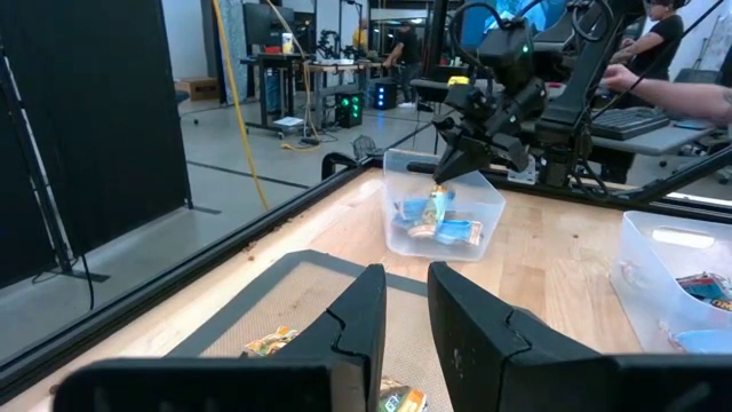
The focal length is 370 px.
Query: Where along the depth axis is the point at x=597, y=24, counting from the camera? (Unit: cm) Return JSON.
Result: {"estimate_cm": 55.5}
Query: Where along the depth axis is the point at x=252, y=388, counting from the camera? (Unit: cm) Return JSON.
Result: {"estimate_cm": 3.6}
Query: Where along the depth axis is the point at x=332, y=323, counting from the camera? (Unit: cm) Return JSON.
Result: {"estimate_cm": 6.9}
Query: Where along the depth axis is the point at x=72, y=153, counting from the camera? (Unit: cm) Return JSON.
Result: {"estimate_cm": 174.5}
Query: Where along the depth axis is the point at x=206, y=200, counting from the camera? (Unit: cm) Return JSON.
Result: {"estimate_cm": 266.4}
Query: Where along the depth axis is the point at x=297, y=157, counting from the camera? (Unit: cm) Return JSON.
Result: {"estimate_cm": 382.2}
